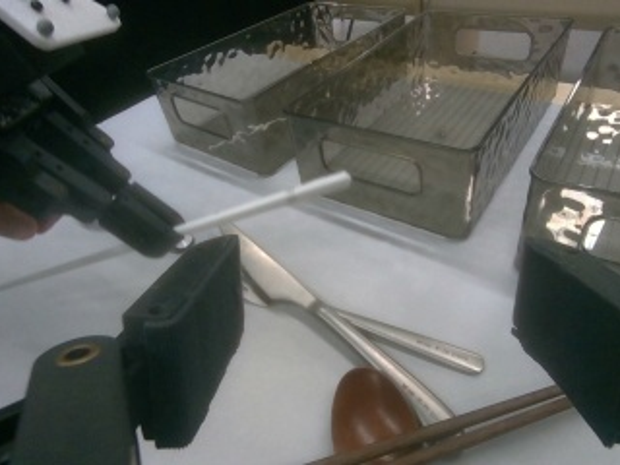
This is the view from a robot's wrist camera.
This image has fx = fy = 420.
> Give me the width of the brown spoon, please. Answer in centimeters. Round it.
~4 cm
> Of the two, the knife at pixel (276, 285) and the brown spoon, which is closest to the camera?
the brown spoon
